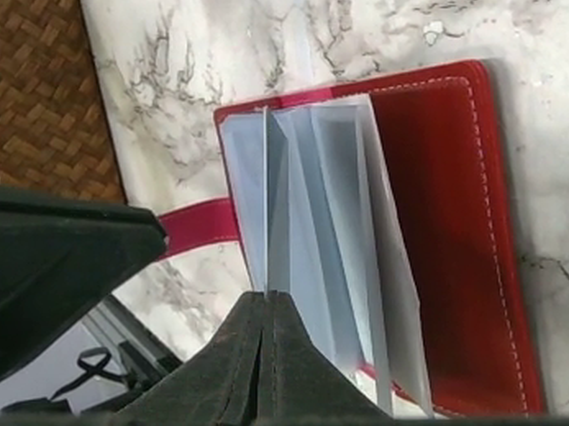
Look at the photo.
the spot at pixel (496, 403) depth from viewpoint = 0.176 m.
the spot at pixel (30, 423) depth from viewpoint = 0.035 m.
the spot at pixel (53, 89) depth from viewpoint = 0.423 m.
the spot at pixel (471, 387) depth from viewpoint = 0.182 m.
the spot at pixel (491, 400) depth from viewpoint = 0.176 m.
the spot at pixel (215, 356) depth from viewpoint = 0.101 m.
